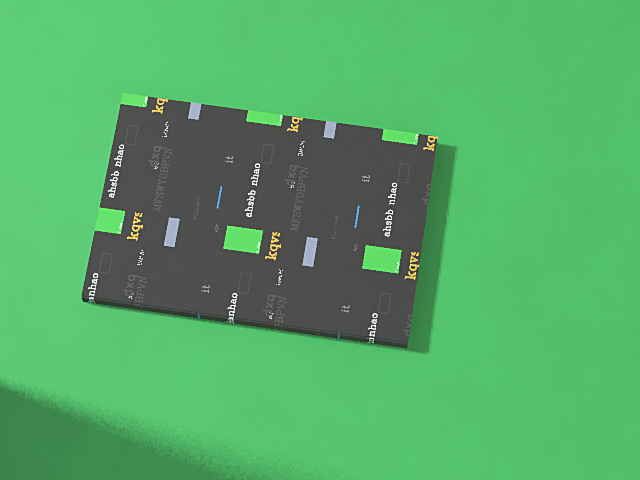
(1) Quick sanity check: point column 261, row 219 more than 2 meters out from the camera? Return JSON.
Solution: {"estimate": false}
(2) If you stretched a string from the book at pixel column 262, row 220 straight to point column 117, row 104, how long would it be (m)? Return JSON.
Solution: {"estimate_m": 0.123}
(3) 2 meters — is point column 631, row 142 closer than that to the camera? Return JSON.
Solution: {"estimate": true}
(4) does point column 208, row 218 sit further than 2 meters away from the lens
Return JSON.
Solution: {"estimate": false}
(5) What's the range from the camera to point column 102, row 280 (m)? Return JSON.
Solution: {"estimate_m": 1.169}
